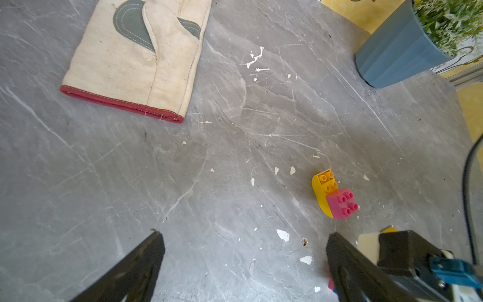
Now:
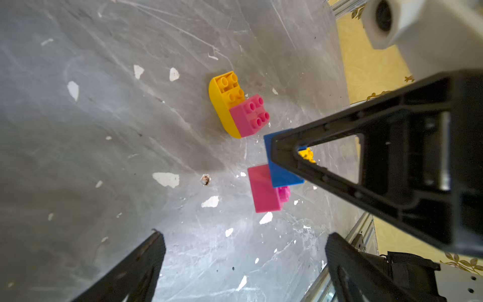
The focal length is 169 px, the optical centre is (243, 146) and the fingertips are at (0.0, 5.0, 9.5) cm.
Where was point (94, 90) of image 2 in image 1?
[259, 181]
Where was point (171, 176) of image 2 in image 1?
[285, 233]
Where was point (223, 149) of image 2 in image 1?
[317, 222]
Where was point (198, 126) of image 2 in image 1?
[303, 203]
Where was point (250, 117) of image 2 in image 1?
[342, 206]
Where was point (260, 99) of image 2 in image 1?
[350, 194]
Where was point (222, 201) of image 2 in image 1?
[314, 262]
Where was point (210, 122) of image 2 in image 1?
[310, 201]
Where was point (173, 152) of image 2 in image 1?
[287, 218]
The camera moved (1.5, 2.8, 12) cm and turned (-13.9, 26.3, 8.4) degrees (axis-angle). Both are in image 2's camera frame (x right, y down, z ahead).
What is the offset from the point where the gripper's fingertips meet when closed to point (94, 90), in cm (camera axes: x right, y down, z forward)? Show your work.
Match in image 1: (259, 181)
Lens distortion: small
Without the rotation = (259, 181) rotated by (13.9, -26.3, -8.4) degrees = (181, 143)
Parallax in x = 181 - 94 = 87 px
Pixels from centre = 181 - 243 = -62 px
Depth = (focal length * move right - pixels from centre * move ahead) / parallax = (169 * 1.5 - (-62) * 12) / 87 = (253.5 - (-744)) / 87 = 997.5 / 87 = 11.5 cm
Right of the camera ~ -10.1 cm
Down from the camera ~ -3.5 cm
From the fingertips = (right, down, depth) - fingertips = (-10.1, -3.5, 11.5) - (0.0, 5.0, 9.5) = (-10.1, -8.5, 2.0) cm
Would closing now pinch that exact spot? no
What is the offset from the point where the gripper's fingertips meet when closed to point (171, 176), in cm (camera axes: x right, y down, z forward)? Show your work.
Match in image 1: (285, 233)
Lens distortion: small
Without the rotation = (285, 233) rotated by (13.9, -26.3, -8.4) degrees = (214, 184)
Parallax in x = 214 - 171 = 43 px
Pixels from centre = 214 - 243 = -29 px
Depth = (focal length * move right - pixels from centre * move ahead) / parallax = (169 * 1.5 - (-29) * 12) / 43 = (253.5 - (-348)) / 43 = 601.5 / 43 = 14.0 cm
Right of the camera = (x - centre x) * depth / focal length = (171 - 243) * 14.0 / 169 = -6.0 cm
Down from the camera = (y - centre y) * depth / focal length = (176 - 146) * 14.0 / 169 = 2.5 cm
From the fingertips = (right, down, depth) - fingertips = (-6.0, 2.5, 14.0) - (0.0, 5.0, 9.5) = (-6.0, -2.5, 4.5) cm
Would closing now pinch that exact spot? no
